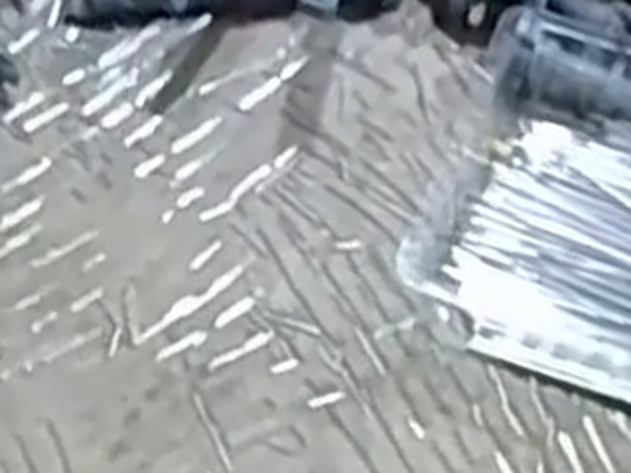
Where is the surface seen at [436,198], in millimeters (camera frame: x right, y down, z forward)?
(32, -10, 379)

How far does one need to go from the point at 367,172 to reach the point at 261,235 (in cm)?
3.5

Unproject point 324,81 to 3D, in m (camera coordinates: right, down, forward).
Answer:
(0.002, -0.043, 0.402)

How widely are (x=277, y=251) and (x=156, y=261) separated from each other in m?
0.031

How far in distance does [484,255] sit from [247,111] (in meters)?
0.077

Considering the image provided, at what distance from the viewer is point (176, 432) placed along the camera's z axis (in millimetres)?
335

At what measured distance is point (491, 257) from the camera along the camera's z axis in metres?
0.369

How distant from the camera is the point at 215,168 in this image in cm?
38.2

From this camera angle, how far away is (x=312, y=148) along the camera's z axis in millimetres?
387

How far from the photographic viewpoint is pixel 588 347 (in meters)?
0.356

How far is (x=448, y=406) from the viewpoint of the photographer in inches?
13.47

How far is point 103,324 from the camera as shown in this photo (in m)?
0.349

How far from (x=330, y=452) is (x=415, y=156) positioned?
9.2cm

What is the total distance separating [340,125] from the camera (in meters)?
0.392

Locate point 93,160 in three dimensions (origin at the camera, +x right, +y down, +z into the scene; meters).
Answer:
(-0.059, -0.020, 0.381)

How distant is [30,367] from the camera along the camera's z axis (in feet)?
1.123
